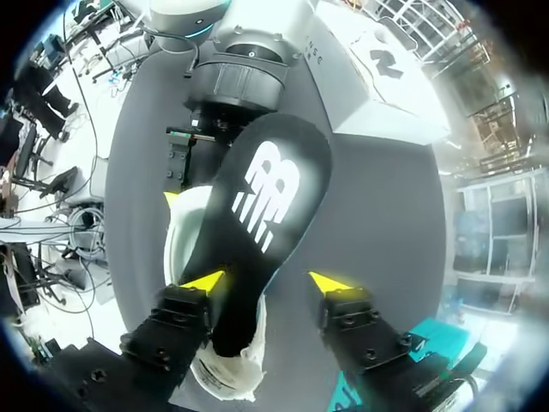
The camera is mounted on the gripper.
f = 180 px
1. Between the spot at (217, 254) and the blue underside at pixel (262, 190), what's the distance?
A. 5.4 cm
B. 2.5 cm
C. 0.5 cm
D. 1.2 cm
A
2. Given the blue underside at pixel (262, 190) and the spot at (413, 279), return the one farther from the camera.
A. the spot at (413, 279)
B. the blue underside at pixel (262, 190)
A
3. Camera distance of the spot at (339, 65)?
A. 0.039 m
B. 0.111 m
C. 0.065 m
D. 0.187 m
D
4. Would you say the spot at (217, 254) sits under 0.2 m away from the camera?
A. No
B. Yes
B
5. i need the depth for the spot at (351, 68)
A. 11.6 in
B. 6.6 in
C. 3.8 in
B
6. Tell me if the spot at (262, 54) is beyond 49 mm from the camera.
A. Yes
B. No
A
